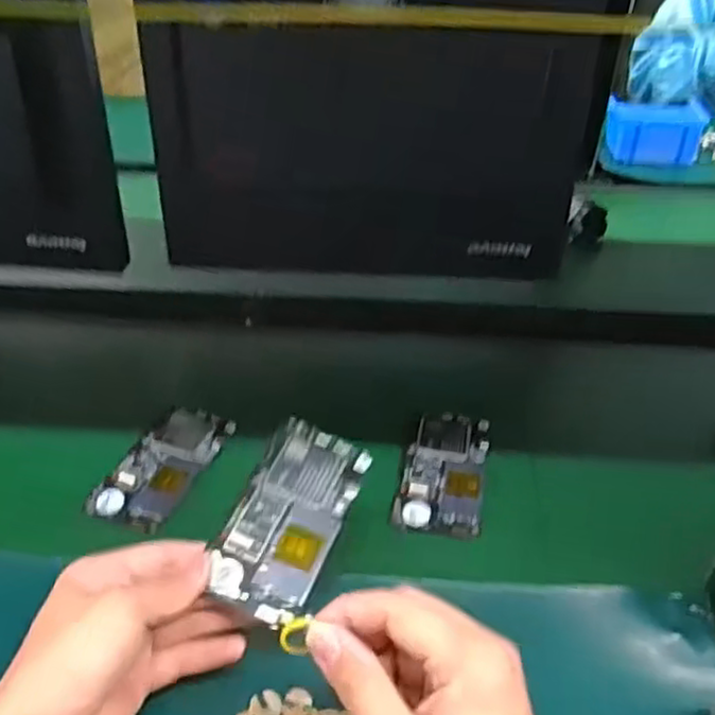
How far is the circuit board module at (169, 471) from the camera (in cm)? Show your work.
Endpoints: (211, 413), (114, 519)
Actual size ≈ 11.3 cm
Apparent size = √((211 - 114)² + (519 - 413)²) = 144 px
Focal length ≈ 730 px
Depth = focal length × actual size / apparent size = 730 × 11.3 / 144 = 57.3 cm
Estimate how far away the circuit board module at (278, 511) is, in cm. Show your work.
Endpoints: (330, 433), (240, 611)
Actual size ≈ 12.3 cm
Apparent size = √((330 - 240)² + (611 - 433)²) = 199 px
Depth = focal length × actual size / apparent size = 730 × 12.3 / 199 = 45.1 cm
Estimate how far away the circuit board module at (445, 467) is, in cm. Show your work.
Endpoints: (449, 412), (435, 532)
Actual size ≈ 9.5 cm
Apparent size = √((449 - 435)² + (532 - 412)²) = 121 px
Depth = focal length × actual size / apparent size = 730 × 9.5 / 121 = 57.3 cm
